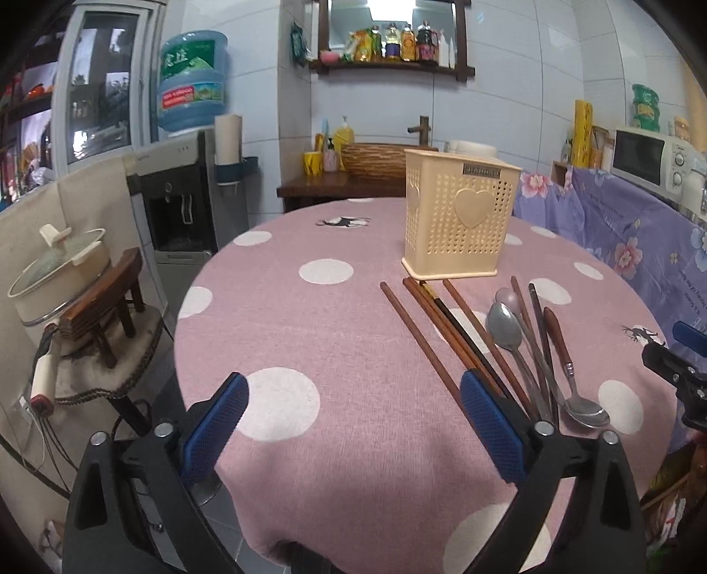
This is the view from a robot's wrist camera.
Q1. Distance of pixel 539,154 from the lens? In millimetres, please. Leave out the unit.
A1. 1025

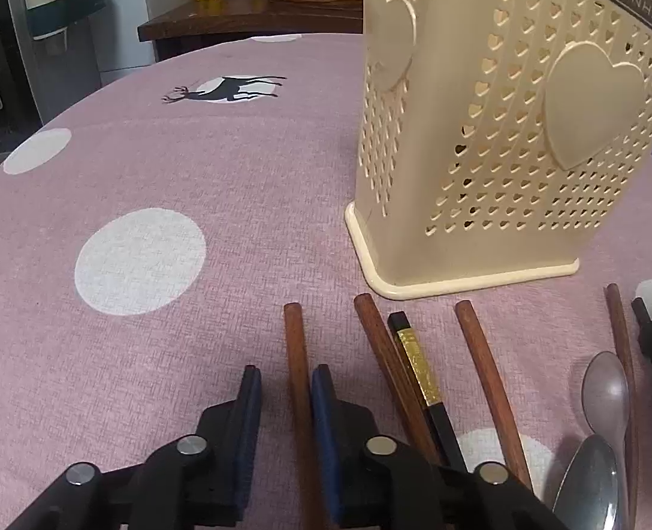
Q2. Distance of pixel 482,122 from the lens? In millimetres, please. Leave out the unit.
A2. 94

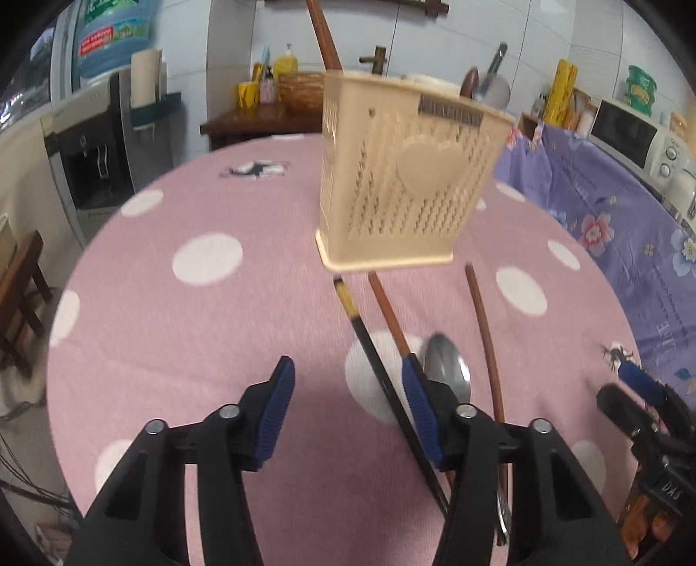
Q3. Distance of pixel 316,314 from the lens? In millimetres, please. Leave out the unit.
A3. 194

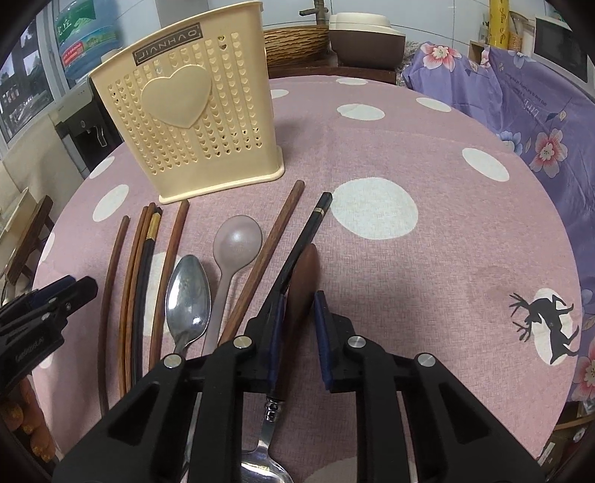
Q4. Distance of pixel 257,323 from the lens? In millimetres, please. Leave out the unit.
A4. 94

